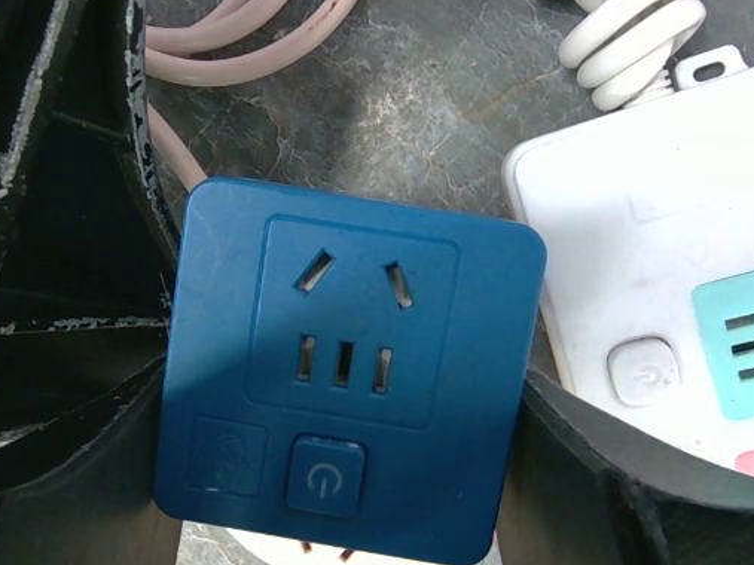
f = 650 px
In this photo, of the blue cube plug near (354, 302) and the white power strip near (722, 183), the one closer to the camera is the blue cube plug.
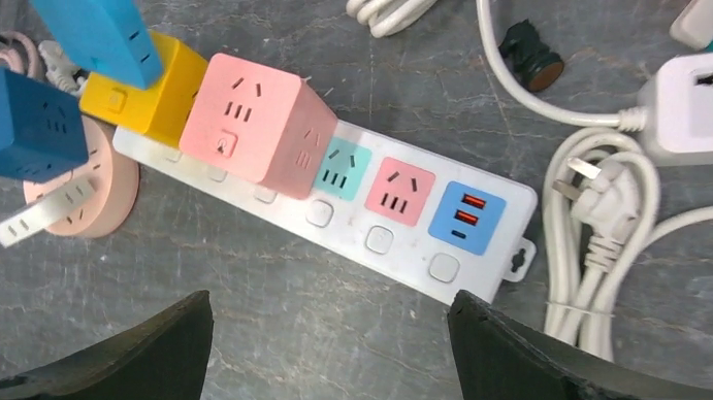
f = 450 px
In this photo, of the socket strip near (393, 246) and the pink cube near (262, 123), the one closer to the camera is the pink cube.
